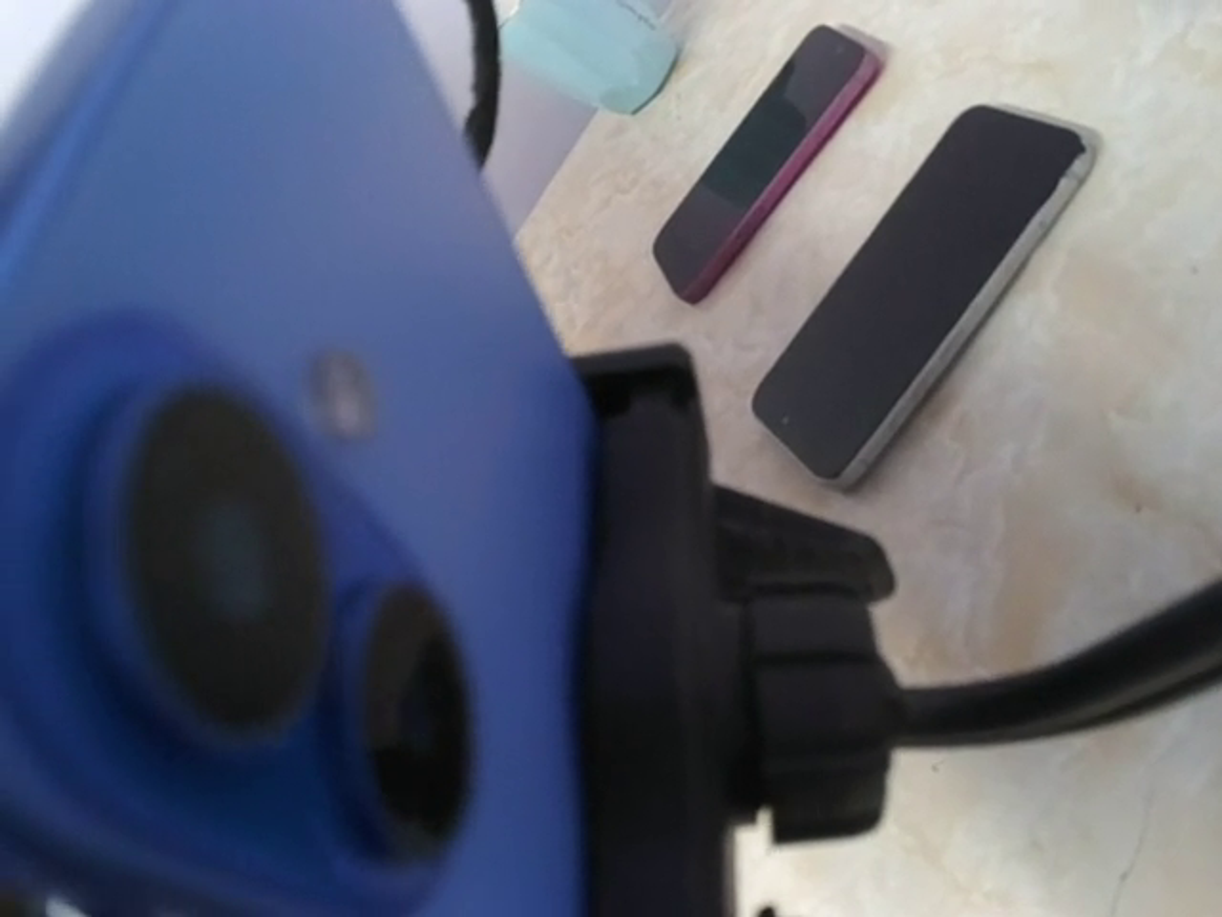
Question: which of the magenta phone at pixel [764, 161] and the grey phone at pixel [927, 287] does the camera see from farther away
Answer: magenta phone

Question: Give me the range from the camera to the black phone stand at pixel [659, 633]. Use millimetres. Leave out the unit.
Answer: 94

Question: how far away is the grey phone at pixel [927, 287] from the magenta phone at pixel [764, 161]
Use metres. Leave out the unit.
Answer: 0.151

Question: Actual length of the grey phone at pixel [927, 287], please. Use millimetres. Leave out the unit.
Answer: 144

